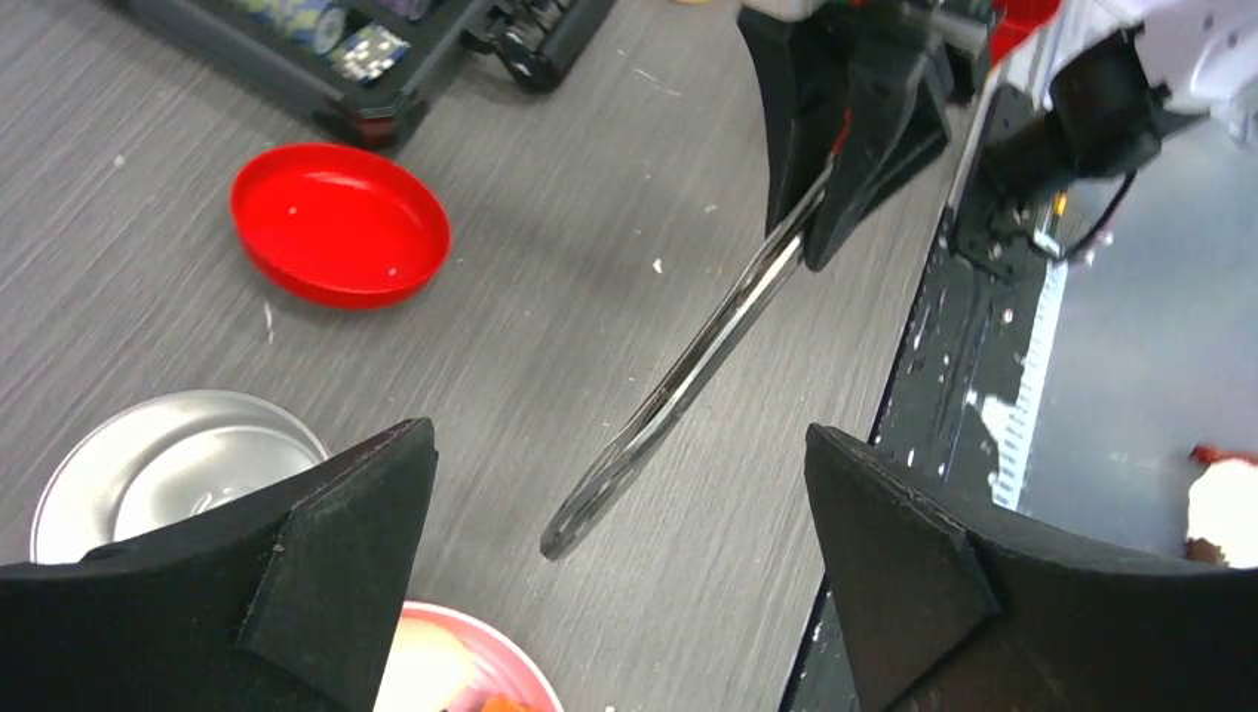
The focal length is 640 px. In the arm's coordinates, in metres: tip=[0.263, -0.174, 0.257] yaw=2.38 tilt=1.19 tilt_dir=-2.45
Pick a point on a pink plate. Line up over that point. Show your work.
Pink plate: pixel (509, 675)
Going straight down, the gripper lands at: (510, 511)
Gap right in the picture ≈ 0.002 m
Gap up in the picture ≈ -0.085 m
Picture right, in the arm's axes = (cos(yaw), sin(yaw)) = (cos(2.38), sin(2.38)) = (-0.724, 0.690)
Picture up, in the arm's axes = (-sin(yaw), cos(yaw)) = (-0.690, -0.724)
Move = gap right × picture right + gap up × picture up = 0.002 × (-0.724, 0.690) + (-0.085) × (-0.690, -0.724) = (0.057, 0.063) m
New position = tip + move = (0.263, -0.174) + (0.057, 0.063) = (0.320, -0.111) m
Distance to move = √(0.057² + 0.063²) = 0.085 m
Already lined up (within 0.02 m)? 0.085 ≥ 0.02, so no
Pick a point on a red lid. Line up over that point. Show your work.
Red lid: pixel (343, 226)
Going straight down, the gripper lands at: (510, 511)
Gap right in the picture ≈ -0.108 m
Gap up in the picture ≈ 0.161 m
Picture right, in the arm's axes = (cos(yaw), sin(yaw)) = (cos(2.38), sin(2.38)) = (-0.724, 0.690)
Picture up, in the arm's axes = (-sin(yaw), cos(yaw)) = (-0.690, -0.724)
Move = gap right × picture right + gap up × picture up = -0.108 × (-0.724, 0.690) + 0.161 × (-0.690, -0.724) = (-0.033, -0.191) m
New position = tip + move = (0.263, -0.174) + (-0.033, -0.191) = (0.230, -0.365) m
Distance to move = √((-0.033)² + (-0.191)²) = 0.194 m
Already lined up (within 0.02 m)? 0.194 ≥ 0.02, so no
